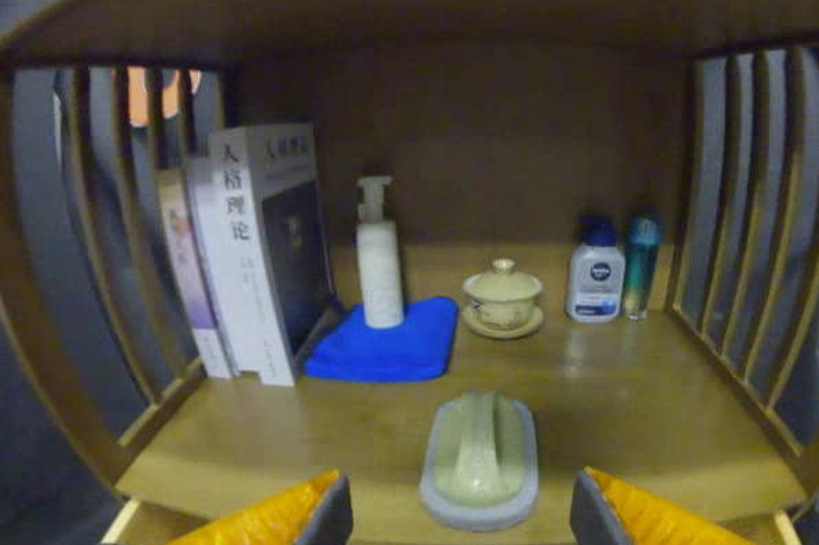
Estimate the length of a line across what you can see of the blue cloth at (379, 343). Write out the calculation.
Real size ~ 14.5 cm
Opposite edges: (315, 350), (452, 336)
Size in the image = sqrt((452 - 315)**2 + (350 - 336)**2) = 138 px
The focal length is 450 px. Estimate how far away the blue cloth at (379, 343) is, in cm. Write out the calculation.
Depth = focal length * real size / size in the image = 450 * 14.5 / 138 = 47.3 cm
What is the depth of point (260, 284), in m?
0.359
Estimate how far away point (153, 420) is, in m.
0.322
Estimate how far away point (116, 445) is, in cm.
26.6
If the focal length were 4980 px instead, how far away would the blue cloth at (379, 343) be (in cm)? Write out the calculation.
Depth = focal length * real size / size in the image = 4980 * 14.5 / 138 = 523.3 cm
